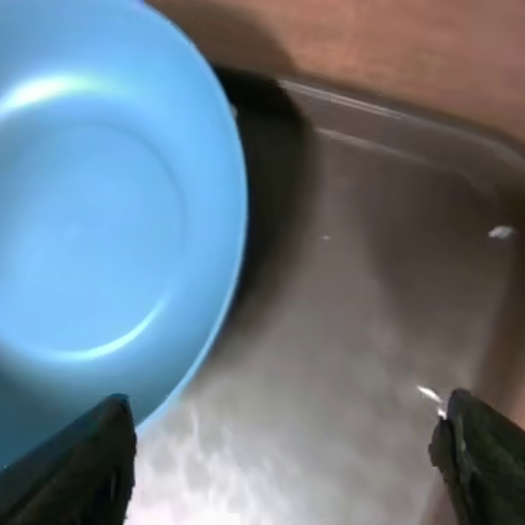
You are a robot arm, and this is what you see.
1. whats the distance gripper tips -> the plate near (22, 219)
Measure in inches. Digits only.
8.0
